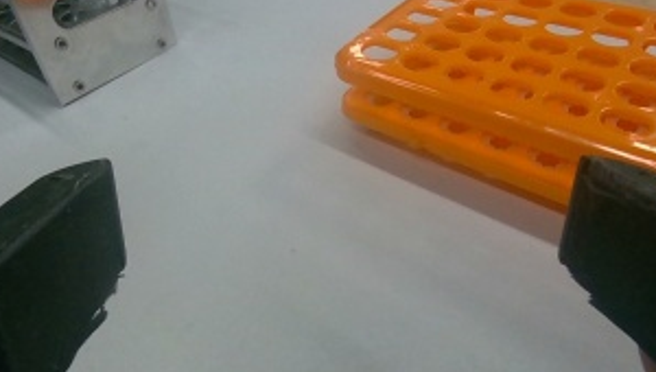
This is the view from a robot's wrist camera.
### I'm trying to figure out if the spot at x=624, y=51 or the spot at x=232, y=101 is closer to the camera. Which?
Between the spot at x=624, y=51 and the spot at x=232, y=101, the one that comes first in depth is the spot at x=624, y=51.

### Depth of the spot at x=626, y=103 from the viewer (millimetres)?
The spot at x=626, y=103 lies at roughly 197 mm from the camera.

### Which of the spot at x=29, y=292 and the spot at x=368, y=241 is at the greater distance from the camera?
In terms of distance to the camera, between the spot at x=29, y=292 and the spot at x=368, y=241 the larger belongs to the spot at x=368, y=241.

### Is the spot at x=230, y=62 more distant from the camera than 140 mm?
yes

